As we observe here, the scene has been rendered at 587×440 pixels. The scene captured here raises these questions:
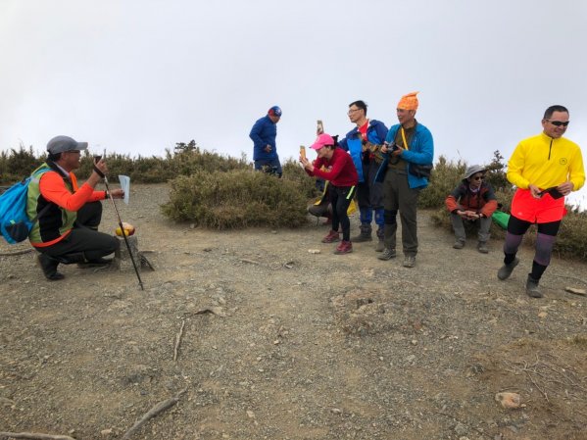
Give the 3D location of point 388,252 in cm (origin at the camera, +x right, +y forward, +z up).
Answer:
(118, 567, -40)

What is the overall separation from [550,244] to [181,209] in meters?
5.35

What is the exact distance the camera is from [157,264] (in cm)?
539

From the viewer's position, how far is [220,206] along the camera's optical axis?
7509 millimetres

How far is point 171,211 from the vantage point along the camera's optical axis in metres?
7.58

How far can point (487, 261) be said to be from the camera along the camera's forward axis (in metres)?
5.99

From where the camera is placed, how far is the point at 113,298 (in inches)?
170

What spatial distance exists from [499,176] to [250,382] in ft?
25.3

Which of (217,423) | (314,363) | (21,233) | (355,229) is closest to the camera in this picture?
(217,423)

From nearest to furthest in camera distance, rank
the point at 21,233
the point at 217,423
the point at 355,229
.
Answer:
the point at 217,423
the point at 21,233
the point at 355,229

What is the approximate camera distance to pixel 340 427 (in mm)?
2767

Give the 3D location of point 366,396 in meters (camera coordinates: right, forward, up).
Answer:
(0.48, 3.04, -1.18)

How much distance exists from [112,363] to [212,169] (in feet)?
26.1

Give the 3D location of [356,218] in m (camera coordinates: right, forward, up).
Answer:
(1.15, 8.34, 0.04)

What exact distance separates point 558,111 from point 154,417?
4259 mm

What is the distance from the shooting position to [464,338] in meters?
3.73

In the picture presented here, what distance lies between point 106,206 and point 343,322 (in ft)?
21.3

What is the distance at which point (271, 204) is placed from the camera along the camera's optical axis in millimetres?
7606

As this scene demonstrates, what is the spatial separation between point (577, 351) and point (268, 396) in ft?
7.90

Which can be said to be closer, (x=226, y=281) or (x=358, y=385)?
(x=358, y=385)

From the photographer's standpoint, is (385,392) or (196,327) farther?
(196,327)

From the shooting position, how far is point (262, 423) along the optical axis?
2787mm

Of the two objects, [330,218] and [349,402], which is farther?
[330,218]
